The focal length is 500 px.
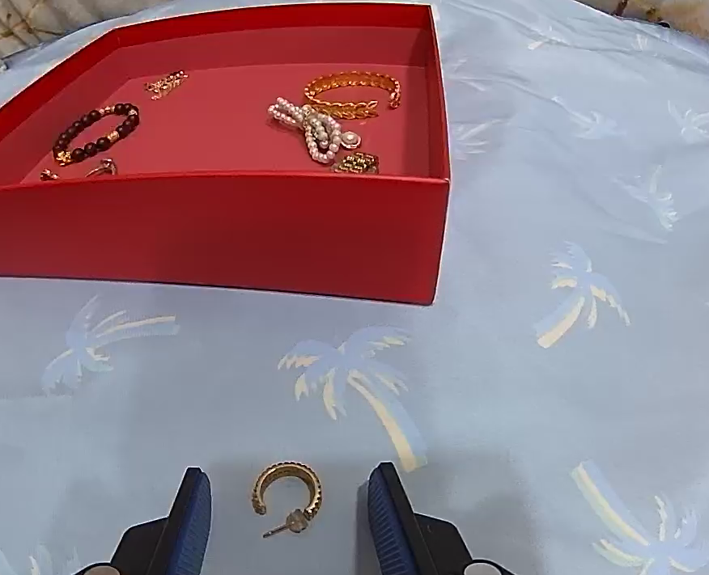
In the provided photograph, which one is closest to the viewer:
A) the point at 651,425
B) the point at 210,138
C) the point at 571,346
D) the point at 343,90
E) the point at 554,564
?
the point at 554,564

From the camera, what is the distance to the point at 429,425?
136mm

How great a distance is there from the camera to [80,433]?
131 mm

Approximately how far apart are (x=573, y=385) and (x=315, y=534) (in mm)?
91

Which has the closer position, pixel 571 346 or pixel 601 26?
pixel 571 346

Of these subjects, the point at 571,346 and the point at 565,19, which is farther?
the point at 565,19

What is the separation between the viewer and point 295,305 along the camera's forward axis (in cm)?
17.0

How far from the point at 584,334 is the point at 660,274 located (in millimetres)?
61

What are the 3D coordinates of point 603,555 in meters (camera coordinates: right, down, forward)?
(0.068, 0.066, 0.105)

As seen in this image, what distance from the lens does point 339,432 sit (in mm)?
134

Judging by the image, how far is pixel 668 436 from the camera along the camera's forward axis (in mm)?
130

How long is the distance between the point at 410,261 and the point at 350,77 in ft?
0.650

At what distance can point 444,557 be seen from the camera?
8.3 centimetres

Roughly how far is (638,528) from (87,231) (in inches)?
7.96

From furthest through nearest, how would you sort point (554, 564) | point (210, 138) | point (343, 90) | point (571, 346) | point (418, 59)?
point (418, 59)
point (343, 90)
point (210, 138)
point (571, 346)
point (554, 564)

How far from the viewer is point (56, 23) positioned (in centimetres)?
47.2

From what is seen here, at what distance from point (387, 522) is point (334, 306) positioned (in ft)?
0.278

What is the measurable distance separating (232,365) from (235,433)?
0.083 feet

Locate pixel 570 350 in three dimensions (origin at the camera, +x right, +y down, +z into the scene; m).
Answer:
(0.073, 0.019, 0.156)

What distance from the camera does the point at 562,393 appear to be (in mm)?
144

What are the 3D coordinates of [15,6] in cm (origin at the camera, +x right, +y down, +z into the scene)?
(-39.8, -37.6, 45.0)

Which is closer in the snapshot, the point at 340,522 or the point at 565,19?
the point at 340,522

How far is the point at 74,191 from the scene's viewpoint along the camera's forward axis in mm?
149
